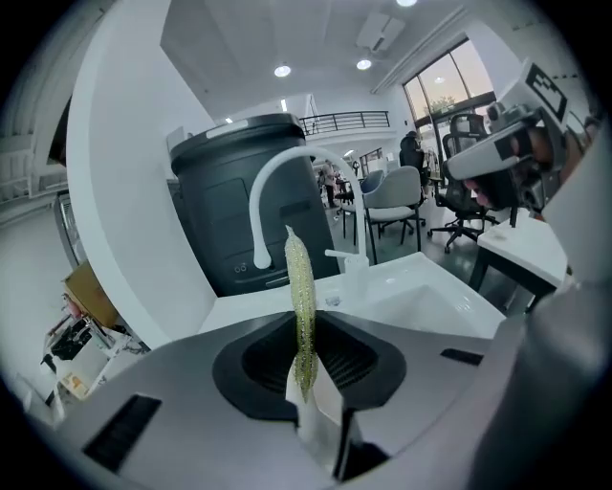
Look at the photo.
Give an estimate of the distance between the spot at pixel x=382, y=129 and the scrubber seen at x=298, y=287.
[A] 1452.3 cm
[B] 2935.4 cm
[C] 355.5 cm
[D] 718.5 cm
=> D
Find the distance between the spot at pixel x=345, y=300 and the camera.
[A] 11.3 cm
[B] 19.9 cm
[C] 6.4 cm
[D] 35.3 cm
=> D
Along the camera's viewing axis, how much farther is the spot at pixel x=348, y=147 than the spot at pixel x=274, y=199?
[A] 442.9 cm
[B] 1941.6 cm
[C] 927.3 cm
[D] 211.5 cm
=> A
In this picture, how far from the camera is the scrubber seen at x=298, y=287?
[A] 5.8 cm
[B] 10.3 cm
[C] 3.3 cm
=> B
